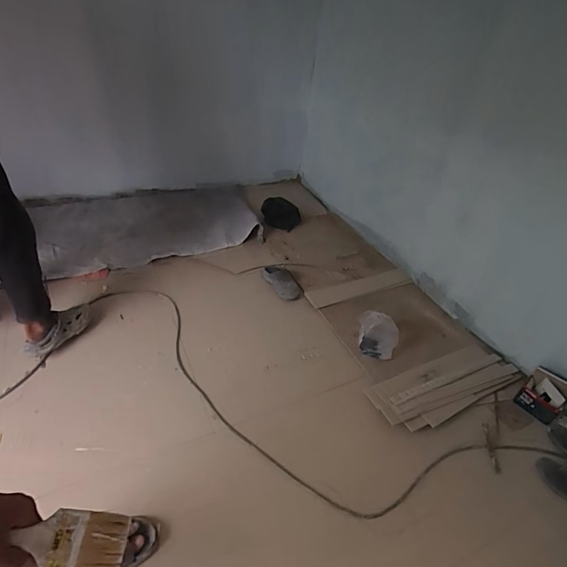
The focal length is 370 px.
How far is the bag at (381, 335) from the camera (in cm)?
146.0
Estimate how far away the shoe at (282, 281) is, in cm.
178.6
